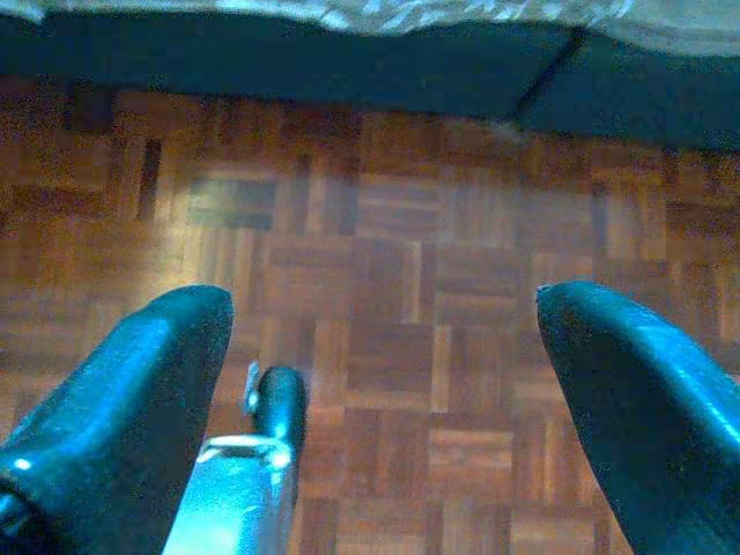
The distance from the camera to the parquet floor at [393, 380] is 68.1cm.
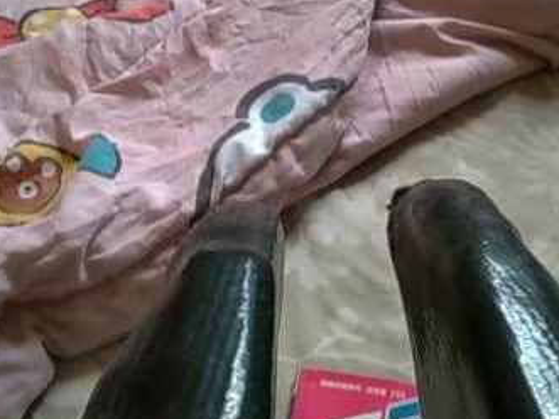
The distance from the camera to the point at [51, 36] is 45.7cm.
